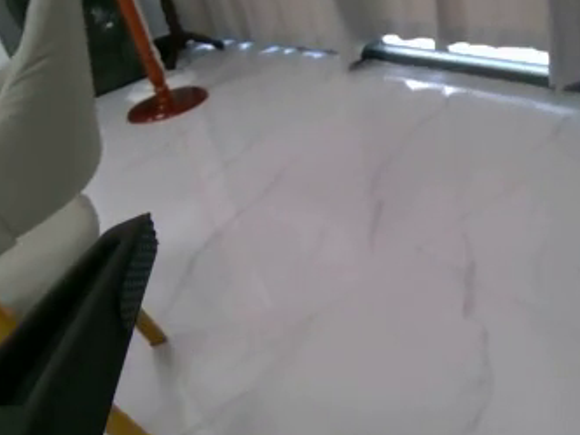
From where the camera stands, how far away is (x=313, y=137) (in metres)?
2.05

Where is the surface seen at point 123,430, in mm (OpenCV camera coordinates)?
(-228, 295, 785)

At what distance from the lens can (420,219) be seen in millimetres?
1445

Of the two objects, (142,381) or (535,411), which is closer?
(535,411)

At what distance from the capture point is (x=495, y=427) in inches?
34.77

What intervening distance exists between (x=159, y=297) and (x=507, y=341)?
2.760 feet

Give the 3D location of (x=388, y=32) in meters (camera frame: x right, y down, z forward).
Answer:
(0.435, -0.800, 2.481)

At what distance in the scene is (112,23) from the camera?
121.63 inches

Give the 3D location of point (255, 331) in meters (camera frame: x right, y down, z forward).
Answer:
(-0.070, 0.249, 1.238)

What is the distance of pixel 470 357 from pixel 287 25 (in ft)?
7.67

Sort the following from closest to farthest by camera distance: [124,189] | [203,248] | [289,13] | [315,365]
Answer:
[315,365], [203,248], [124,189], [289,13]

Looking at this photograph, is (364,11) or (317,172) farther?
(364,11)

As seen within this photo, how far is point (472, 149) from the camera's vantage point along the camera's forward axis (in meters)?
1.68

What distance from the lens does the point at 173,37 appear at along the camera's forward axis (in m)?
3.44

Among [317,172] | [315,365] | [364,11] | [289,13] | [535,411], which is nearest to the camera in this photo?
[535,411]

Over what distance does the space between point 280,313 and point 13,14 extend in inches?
93.38

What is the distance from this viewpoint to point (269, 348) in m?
1.18

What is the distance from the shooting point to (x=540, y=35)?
188.3 cm

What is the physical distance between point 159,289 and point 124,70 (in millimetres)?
2066

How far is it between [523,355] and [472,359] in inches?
3.54

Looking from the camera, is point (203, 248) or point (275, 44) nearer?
point (203, 248)

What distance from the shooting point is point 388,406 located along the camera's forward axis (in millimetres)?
971

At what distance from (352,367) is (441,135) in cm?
99.1
